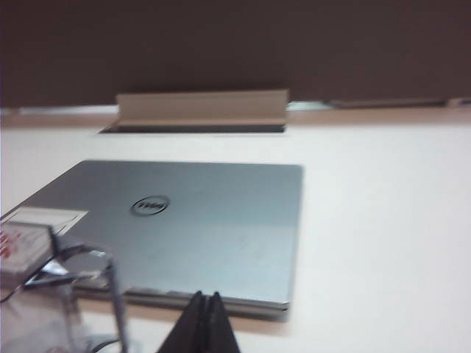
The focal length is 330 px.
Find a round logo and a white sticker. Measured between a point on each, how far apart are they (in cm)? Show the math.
Round logo: pixel (152, 205), depth: about 36.8 cm
White sticker: pixel (62, 220), depth: about 35.4 cm
Difference in the image plane: about 9.1 cm
Depth difference = 36.8 - 35.4 = 1.4 cm
Distance = sqrt(difference in the image plane^2 + depth difference^2) = sqrt(9.1^2 + 1.4^2) = 9.2 cm
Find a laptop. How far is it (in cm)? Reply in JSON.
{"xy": [187, 228], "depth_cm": 32.6}
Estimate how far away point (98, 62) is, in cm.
72.2
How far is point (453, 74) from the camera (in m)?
0.620
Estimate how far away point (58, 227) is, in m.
0.343
